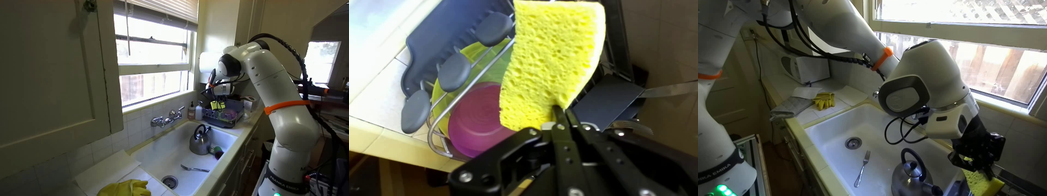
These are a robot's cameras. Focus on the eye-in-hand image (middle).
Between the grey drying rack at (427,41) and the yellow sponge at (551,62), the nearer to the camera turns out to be the yellow sponge.
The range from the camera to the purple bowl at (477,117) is 31.7cm.
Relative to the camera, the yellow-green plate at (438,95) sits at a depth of 25.6cm.
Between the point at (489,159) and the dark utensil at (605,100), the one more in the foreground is the point at (489,159).
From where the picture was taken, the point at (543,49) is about 14.8cm away.
